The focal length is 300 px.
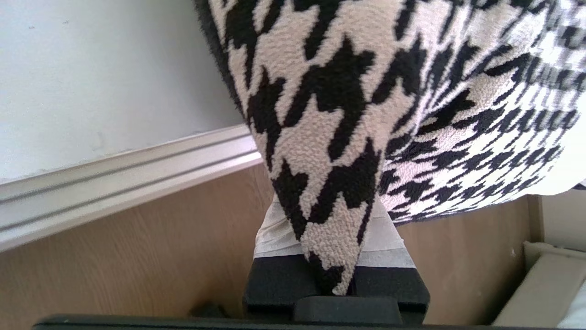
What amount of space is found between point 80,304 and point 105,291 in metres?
0.04

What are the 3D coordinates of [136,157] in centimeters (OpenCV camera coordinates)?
(-28.8, -2.3, 54.5)

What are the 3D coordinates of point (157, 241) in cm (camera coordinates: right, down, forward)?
(-28.8, 15.0, 63.1)

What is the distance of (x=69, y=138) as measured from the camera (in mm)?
481

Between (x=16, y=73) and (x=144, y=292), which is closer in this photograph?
(x=16, y=73)

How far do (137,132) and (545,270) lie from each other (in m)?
2.18

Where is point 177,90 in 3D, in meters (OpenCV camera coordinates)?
(-0.232, -0.158, 0.596)

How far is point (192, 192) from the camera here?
0.68 metres

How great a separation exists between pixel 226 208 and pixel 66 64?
421 millimetres

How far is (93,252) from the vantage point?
0.56 m

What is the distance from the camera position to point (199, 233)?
689mm

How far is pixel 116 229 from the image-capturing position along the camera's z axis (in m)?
0.58

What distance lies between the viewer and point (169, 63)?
58.5 centimetres

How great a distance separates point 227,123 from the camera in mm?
665

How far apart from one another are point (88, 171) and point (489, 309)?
78.74 inches

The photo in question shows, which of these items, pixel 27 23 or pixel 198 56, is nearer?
pixel 27 23

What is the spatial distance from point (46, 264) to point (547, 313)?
2007 mm

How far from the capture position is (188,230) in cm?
67.4

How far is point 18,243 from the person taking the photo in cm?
44.4

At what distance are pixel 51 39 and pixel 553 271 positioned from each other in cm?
234.6
